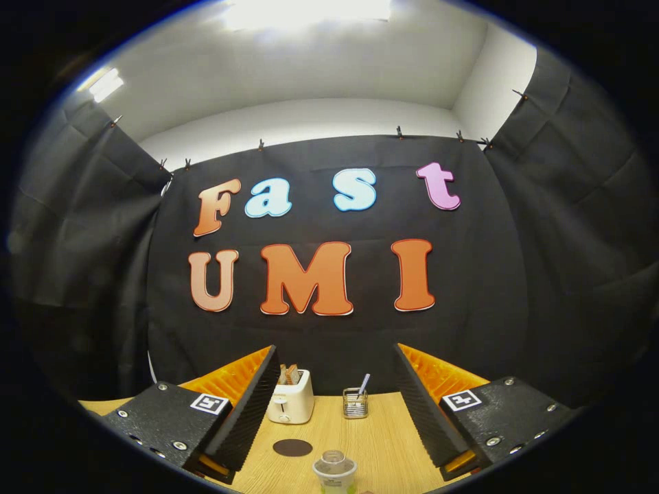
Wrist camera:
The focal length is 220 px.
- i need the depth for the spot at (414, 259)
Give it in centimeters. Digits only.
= 79.1
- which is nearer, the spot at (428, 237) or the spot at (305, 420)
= spot at (305, 420)
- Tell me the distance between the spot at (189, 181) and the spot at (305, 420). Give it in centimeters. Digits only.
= 160.4
